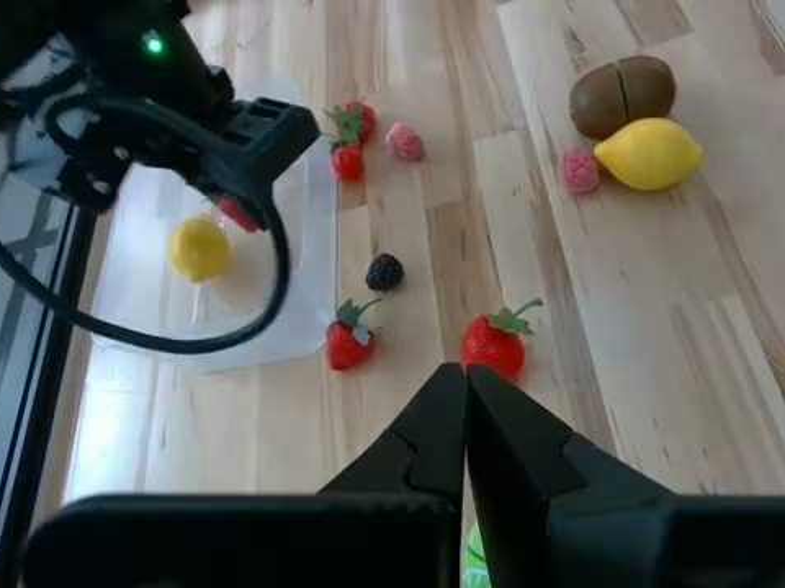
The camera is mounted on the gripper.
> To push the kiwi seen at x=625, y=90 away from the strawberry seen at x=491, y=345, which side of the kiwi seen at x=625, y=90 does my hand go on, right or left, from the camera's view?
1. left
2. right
1
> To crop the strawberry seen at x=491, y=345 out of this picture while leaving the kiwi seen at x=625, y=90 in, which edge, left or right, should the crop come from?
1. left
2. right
1
